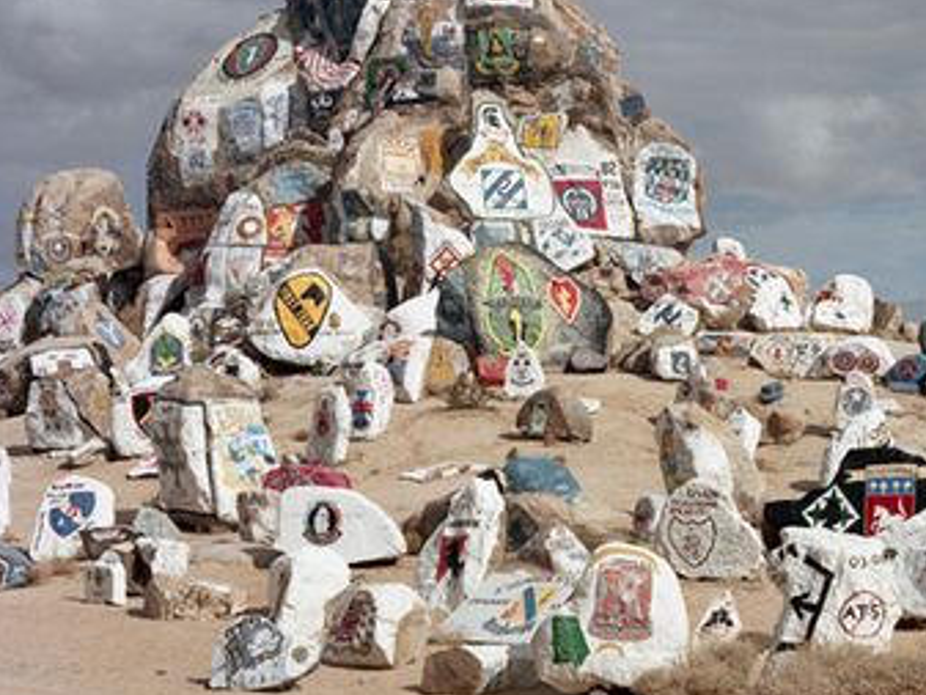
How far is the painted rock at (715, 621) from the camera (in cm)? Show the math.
Edges: (725, 591), (725, 644)
Real size ~ 30.9 cm
Size in pixels = 644 - 591 = 53 px
Focal length ~ 1950 px
Depth = focal length * real size / size in pixels = 1950 * 30.9 / 53 = 1136.9 cm
